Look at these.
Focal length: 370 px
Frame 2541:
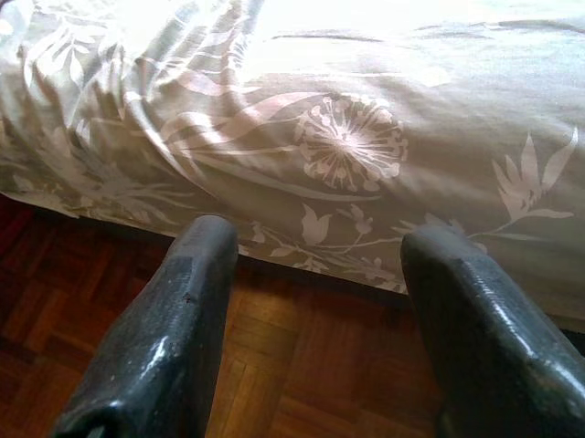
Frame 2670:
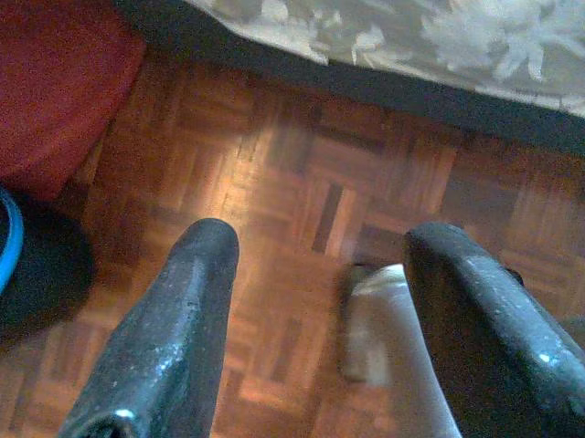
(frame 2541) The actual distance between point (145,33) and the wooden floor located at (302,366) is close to 0.534 metres.
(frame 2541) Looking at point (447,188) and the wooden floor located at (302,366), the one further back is the wooden floor located at (302,366).
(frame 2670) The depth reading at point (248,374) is 0.690 metres.
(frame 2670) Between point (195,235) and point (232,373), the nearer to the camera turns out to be point (195,235).
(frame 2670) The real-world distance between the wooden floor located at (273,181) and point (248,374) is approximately 0.363 metres.
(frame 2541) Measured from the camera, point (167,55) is 0.352 metres away.
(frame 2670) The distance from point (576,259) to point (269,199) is 0.563 metres.
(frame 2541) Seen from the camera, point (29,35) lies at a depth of 0.417 metres.
